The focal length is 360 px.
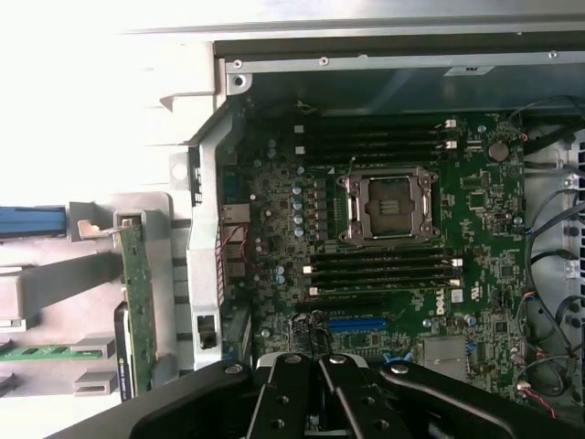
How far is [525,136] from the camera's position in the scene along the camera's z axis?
1.141ft

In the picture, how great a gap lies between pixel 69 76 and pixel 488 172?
1.447 ft

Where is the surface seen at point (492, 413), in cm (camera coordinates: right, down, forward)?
(4.6, 4.3, 8.1)

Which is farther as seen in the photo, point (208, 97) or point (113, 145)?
point (113, 145)

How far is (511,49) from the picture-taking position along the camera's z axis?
8.30 inches

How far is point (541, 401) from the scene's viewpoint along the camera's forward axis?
1.180 ft

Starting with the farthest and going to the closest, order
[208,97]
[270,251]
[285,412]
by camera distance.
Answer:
[270,251], [208,97], [285,412]

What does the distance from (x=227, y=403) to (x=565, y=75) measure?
0.305m

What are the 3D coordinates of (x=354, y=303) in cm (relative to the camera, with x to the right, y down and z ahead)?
(6.3, 8.0, 36.3)

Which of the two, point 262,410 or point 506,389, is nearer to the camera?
point 262,410

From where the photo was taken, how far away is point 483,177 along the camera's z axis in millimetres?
365

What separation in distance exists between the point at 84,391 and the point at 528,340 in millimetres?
456

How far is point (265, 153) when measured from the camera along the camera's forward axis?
14.01 inches

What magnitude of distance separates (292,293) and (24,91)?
34.4 cm

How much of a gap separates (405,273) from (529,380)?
17.8 cm

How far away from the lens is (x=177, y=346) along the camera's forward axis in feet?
1.239

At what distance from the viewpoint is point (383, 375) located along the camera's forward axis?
0.329ft

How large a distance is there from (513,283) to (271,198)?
0.266 m

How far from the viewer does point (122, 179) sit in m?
0.371

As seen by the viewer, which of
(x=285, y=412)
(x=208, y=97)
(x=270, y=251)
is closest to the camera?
(x=285, y=412)

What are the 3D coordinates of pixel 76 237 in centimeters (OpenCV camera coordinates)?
(-20.1, 1.3, 33.4)

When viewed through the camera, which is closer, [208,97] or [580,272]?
[208,97]

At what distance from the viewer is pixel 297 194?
0.357 metres
